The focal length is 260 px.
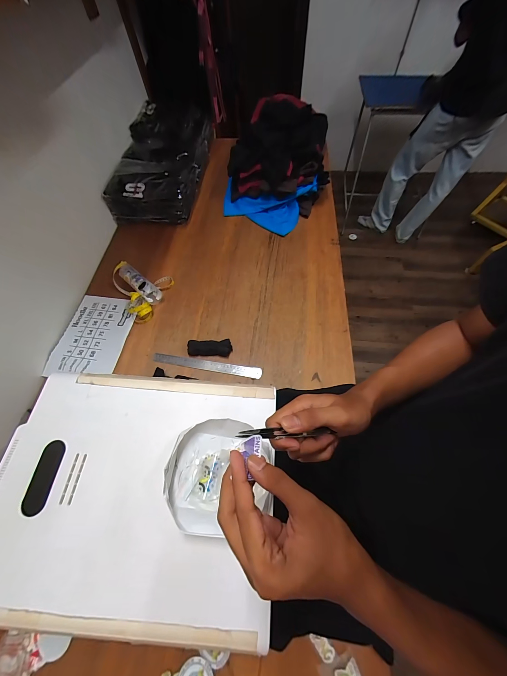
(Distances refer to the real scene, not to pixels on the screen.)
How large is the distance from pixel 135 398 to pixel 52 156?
1135 millimetres

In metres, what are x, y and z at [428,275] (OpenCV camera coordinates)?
(1.335, -0.476, 1.952)

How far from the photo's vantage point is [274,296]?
86.6cm

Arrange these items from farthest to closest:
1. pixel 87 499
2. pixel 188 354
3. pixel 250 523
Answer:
pixel 188 354
pixel 87 499
pixel 250 523

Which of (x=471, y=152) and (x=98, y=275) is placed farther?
(x=471, y=152)

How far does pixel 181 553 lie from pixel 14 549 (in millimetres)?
277

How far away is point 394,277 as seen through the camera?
76.12 inches

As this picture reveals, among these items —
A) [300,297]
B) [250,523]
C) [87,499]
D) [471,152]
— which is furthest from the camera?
[471,152]

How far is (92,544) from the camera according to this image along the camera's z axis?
1.405 ft

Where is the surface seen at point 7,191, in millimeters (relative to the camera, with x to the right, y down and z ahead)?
(-900, -537, 934)

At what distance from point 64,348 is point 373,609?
92.2 centimetres

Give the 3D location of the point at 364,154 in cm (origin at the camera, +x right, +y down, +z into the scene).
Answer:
(85.2, -140.7, 196.1)

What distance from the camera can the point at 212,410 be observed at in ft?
1.746

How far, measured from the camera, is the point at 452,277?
191.8 centimetres

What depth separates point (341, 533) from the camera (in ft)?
0.693

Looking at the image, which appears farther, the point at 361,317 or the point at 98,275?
the point at 361,317

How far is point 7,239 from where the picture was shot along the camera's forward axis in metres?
1.018

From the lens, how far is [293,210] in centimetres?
105.2

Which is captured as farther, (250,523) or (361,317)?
(361,317)

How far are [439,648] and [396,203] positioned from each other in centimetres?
239.4

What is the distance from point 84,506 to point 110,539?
0.244 ft

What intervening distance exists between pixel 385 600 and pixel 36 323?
1.207 metres

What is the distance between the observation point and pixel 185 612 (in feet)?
1.280
